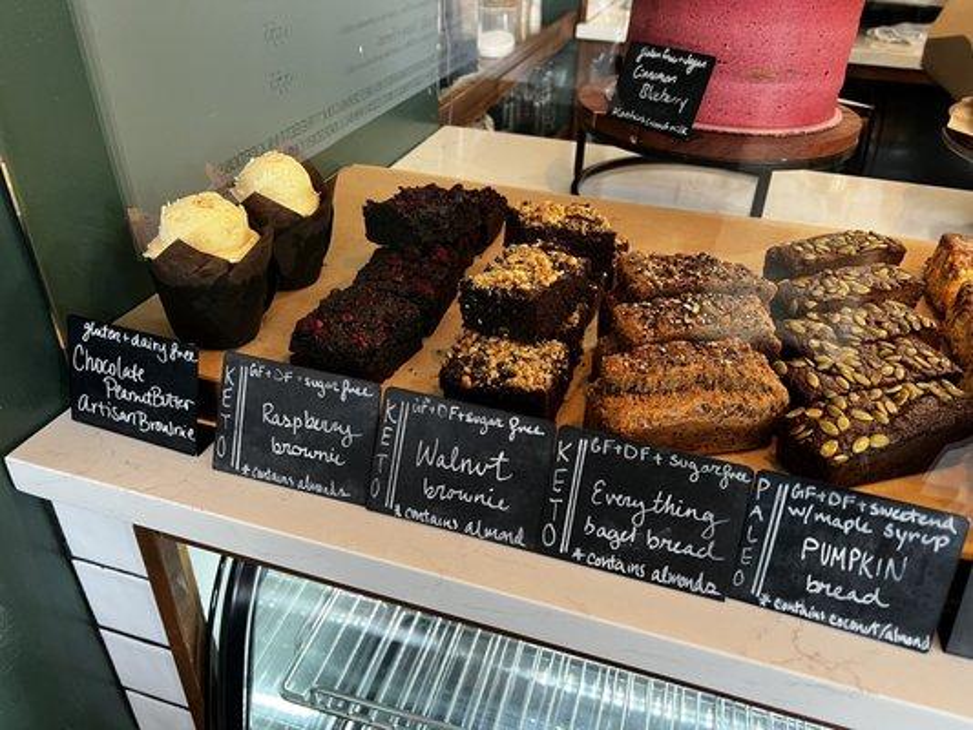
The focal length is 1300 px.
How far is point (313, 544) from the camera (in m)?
0.70
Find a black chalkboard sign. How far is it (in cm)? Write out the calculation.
Position in the image: (847, 559)
Edge pixels: (743, 533), (948, 584)
Size in the image = √((948 − 743)² + (584 − 533)²) = 211 px
Physical size ≈ 10.5 cm
Depth = focal length × physical size / size in the image = 1300 × 10.5 / 211 = 64.7 cm
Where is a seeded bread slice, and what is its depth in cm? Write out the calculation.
Position in the image: (689, 396)
Edge pixels: (588, 393), (787, 398)
Size in the image = √((787 − 588)² + (398 − 393)²) = 199 px
Physical size ≈ 10.9 cm
Depth = focal length × physical size / size in the image = 1300 × 10.9 / 199 = 71.2 cm
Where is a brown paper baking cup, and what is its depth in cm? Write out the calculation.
Position in the image: (294, 236)
Edge pixels: (303, 166), (303, 287)
Size in the image = 287 − 166 = 121 px
Physical size ≈ 7.6 cm
Depth = focal length × physical size / size in the image = 1300 × 7.6 / 121 = 81.7 cm
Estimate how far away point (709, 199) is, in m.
1.00
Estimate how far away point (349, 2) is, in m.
0.97
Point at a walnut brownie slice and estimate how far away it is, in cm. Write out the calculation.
Position in the image: (508, 373)
Edge pixels: (442, 365), (570, 380)
Size in the image = √((570 − 442)² + (380 − 365)²) = 129 px
Physical size ≈ 7.2 cm
Depth = focal length × physical size / size in the image = 1300 × 7.2 / 129 = 72.6 cm
